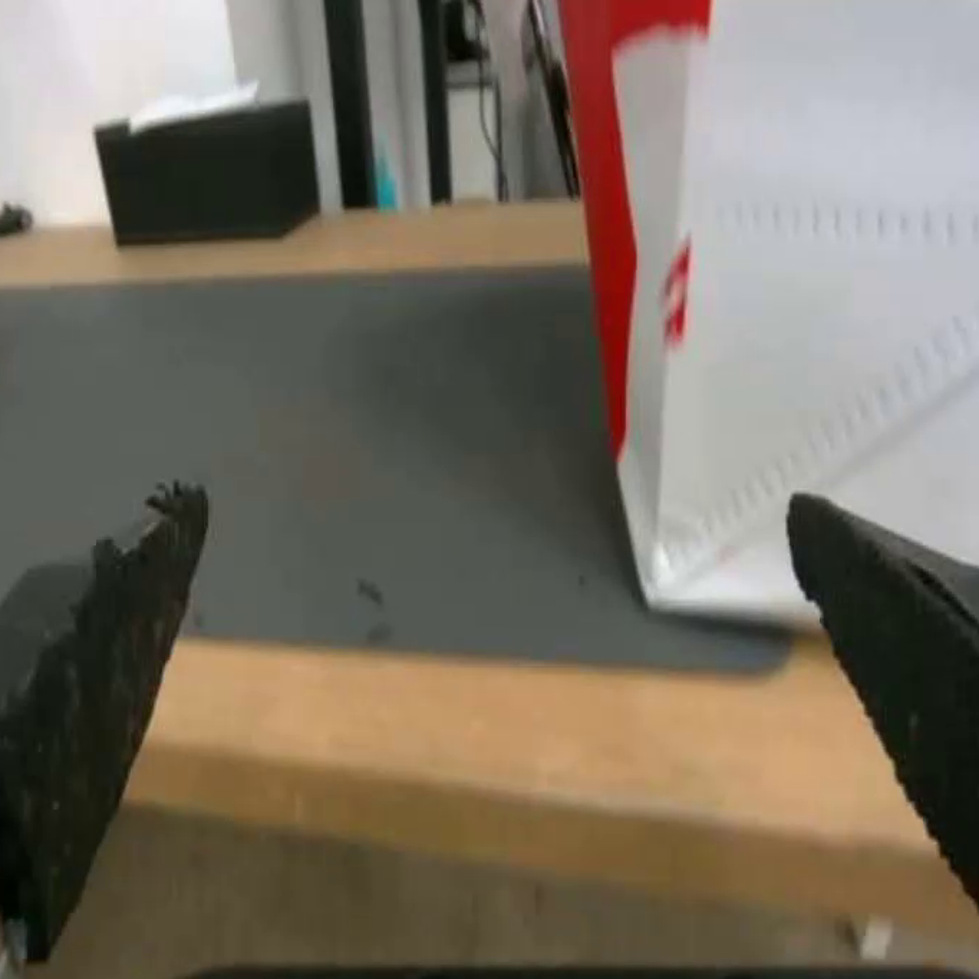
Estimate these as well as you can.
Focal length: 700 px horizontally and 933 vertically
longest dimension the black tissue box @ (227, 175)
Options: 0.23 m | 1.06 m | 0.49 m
0.23 m
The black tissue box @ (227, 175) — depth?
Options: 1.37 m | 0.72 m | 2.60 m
0.72 m
